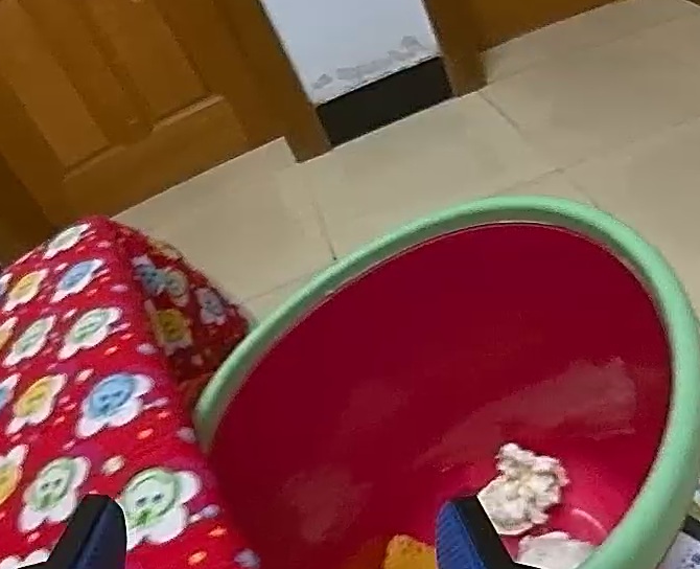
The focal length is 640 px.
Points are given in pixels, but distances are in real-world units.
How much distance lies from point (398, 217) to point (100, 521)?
126.3 cm

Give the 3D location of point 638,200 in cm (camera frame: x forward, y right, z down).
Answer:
(111.3, 53.9, -16.3)

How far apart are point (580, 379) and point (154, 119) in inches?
62.68

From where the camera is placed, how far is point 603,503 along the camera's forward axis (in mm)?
418

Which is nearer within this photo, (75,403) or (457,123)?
(75,403)

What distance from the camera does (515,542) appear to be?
430 mm

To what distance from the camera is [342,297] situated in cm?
37.4

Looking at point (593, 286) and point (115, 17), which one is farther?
point (115, 17)

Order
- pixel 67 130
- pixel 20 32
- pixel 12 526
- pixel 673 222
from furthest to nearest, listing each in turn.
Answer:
pixel 67 130 > pixel 20 32 > pixel 673 222 > pixel 12 526

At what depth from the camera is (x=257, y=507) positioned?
332 mm

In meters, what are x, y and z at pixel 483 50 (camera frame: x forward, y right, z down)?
(1.795, 0.401, -0.690)

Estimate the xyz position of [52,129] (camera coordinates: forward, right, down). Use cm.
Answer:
(166.2, -83.2, -45.8)

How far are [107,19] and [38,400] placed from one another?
1513 mm

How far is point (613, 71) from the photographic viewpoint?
148.8 centimetres

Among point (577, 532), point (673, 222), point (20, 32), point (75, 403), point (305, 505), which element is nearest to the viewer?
point (75, 403)

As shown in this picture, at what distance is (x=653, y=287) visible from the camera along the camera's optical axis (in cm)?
24.8

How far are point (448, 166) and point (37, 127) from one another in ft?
3.749

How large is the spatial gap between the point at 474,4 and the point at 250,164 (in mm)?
801

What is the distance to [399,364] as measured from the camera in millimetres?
400

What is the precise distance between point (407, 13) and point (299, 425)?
1363mm

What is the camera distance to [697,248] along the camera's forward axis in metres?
0.973

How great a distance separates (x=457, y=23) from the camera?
1.537 m

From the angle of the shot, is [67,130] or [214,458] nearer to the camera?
[214,458]
